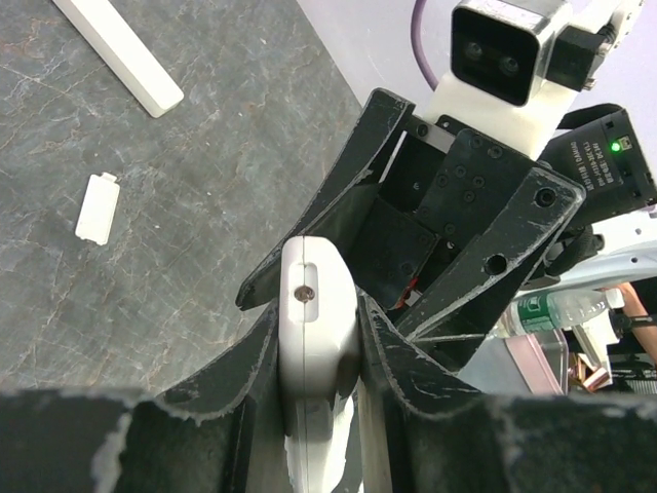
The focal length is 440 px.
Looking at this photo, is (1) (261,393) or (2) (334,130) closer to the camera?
(1) (261,393)

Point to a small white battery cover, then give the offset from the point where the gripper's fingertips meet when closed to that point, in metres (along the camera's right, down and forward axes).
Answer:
[99, 209], offset (-0.181, -0.049, 0.203)

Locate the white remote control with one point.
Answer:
[317,309]

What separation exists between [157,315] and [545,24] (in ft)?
1.084

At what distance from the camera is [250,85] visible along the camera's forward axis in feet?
1.785

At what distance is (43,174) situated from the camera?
32.9 cm

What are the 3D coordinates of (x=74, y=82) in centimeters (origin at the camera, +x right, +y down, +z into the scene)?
(-21.3, -13.7, 36.9)

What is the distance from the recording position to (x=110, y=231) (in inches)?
13.99

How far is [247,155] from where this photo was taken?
0.502 m

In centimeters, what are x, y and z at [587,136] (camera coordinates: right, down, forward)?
(14.2, -6.1, 24.2)

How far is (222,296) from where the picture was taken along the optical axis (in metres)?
0.419

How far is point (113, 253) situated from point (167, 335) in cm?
8.0

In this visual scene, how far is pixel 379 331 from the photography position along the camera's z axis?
10.7cm

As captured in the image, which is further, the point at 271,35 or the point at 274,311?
the point at 271,35

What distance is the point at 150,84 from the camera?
0.403m

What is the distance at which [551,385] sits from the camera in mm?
905

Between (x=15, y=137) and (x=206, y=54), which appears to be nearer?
(x=15, y=137)

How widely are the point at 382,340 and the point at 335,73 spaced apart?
681 millimetres

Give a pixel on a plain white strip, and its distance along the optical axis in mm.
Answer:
(120, 57), 388 mm

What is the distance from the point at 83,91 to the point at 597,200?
0.393 meters
